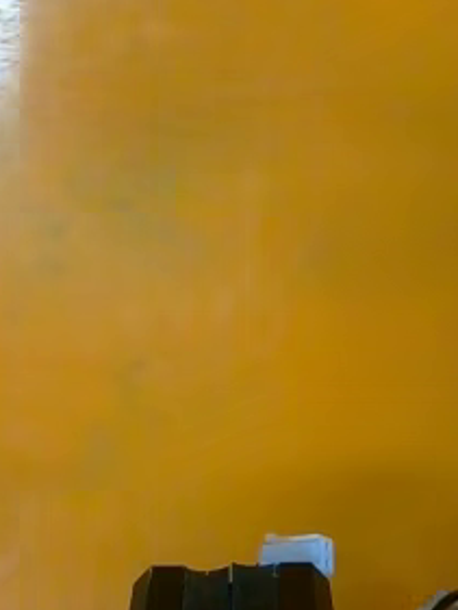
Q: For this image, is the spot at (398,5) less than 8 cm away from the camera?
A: no
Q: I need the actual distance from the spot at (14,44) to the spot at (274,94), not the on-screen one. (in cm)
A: 5 cm
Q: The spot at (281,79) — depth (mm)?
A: 143 mm
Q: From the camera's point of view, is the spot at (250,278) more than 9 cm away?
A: yes
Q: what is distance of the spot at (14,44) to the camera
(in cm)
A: 14 cm
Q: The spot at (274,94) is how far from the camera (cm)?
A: 14 cm
